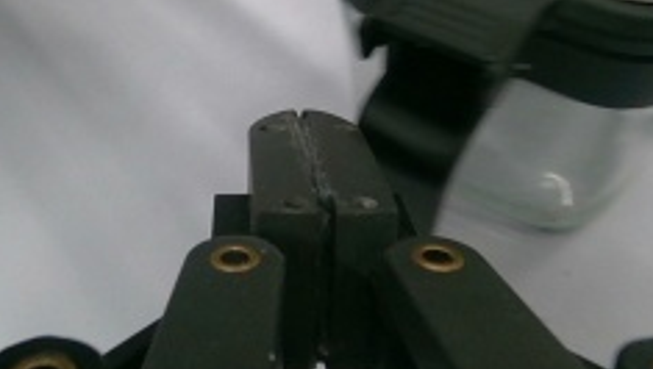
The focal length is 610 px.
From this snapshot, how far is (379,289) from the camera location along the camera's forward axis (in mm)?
73

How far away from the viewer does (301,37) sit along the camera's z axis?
0.669 ft

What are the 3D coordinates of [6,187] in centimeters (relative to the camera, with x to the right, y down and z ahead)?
(-10.9, 0.1, 19.6)

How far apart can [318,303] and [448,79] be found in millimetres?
49

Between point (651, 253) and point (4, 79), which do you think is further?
point (4, 79)

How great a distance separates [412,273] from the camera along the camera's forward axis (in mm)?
69

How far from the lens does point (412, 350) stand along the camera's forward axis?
0.210 feet

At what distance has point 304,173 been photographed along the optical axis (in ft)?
0.272

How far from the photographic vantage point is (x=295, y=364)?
0.260ft

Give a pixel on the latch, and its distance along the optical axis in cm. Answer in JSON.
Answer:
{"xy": [457, 6], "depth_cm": 10.2}

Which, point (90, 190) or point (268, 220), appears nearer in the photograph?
point (268, 220)

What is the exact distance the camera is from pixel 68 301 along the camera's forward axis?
0.578 feet

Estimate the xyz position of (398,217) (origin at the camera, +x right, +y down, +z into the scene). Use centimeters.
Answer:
(0.9, 0.4, 7.8)

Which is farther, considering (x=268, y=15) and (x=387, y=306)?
(x=268, y=15)

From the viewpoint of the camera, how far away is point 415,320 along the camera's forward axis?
0.209ft

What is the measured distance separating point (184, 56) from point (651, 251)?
0.495 feet

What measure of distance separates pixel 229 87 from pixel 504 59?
4.65 inches
